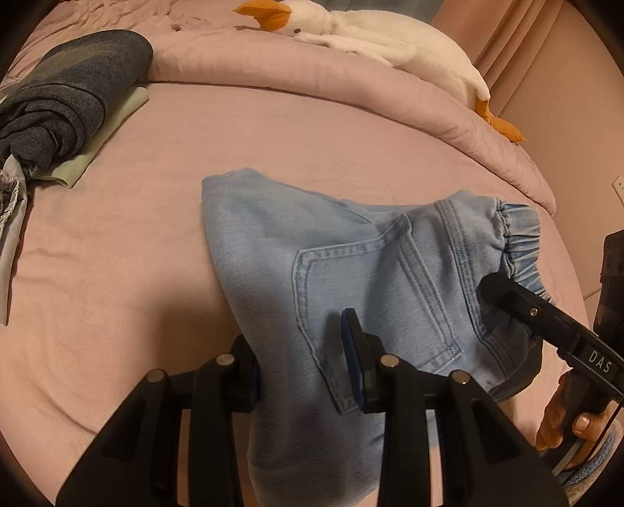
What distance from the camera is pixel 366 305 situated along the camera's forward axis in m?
0.142

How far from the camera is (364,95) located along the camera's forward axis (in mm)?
290

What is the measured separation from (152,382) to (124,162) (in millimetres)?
194

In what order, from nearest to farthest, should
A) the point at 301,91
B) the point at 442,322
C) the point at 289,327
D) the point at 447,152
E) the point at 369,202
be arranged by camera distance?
the point at 289,327 < the point at 442,322 < the point at 369,202 < the point at 301,91 < the point at 447,152

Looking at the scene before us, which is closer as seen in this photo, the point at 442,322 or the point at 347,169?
the point at 442,322

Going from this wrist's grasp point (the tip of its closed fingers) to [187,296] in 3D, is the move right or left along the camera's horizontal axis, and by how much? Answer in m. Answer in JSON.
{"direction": "left", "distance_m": 0.073}

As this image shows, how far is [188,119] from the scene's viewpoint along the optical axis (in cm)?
20.2

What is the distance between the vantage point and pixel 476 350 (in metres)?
0.135

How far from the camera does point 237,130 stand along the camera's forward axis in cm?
21.1

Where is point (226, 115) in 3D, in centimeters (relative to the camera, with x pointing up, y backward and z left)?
(15.5, -22.0, 9.5)

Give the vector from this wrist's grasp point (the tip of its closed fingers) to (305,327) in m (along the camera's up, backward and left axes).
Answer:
(-0.002, 0.010, 0.004)

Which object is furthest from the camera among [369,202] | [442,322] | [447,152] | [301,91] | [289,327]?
[447,152]

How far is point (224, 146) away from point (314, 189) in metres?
0.094

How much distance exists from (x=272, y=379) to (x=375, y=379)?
0.047 meters

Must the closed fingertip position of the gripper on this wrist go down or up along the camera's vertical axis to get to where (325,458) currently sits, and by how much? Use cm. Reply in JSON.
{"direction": "down", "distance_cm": 6.4}

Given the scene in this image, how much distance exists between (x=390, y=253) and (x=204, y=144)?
18.5cm

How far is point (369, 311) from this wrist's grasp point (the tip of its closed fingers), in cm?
3.6

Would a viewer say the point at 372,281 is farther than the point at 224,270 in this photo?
Yes

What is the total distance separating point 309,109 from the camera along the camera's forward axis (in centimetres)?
26.9

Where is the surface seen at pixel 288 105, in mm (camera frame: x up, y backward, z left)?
(192, -262, 30)

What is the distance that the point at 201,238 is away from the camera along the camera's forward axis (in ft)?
0.475

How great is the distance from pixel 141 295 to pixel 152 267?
2.0 centimetres

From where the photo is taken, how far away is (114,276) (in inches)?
4.44

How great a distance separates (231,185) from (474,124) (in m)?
0.474

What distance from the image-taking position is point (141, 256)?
12.5cm

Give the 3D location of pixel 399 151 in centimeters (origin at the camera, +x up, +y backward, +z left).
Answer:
(13.7, -27.9, -11.4)

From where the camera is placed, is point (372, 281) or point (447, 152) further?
point (447, 152)
